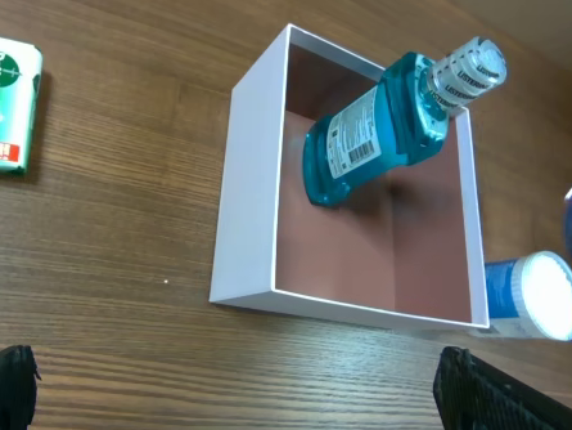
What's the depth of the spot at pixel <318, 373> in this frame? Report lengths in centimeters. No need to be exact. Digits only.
34
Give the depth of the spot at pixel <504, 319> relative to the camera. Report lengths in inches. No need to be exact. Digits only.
16
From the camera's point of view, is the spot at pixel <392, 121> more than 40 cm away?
No
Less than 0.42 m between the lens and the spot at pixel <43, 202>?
Yes
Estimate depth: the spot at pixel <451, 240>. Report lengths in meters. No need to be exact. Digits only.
0.37
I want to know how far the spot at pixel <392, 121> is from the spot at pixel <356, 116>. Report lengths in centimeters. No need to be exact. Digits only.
3
